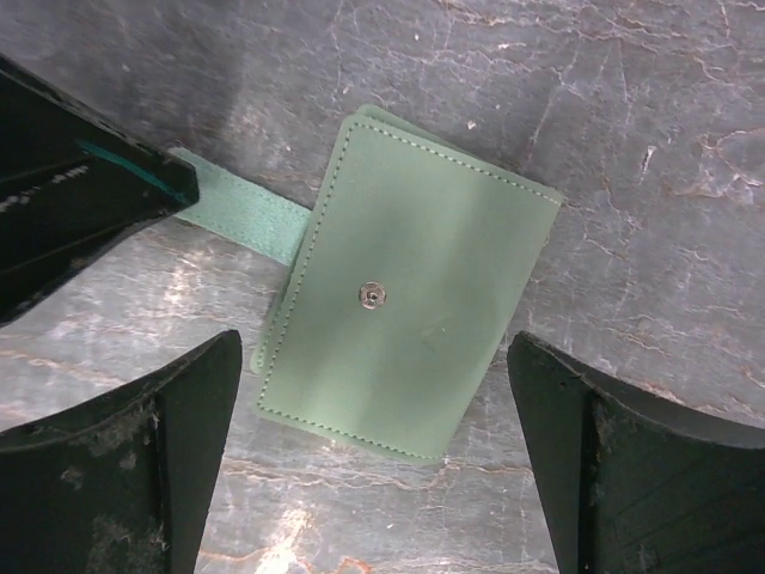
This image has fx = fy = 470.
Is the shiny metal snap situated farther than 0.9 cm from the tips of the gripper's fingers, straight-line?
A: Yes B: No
A
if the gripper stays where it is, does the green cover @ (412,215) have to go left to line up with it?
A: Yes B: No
A
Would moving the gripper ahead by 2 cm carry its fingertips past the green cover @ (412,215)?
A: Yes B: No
B
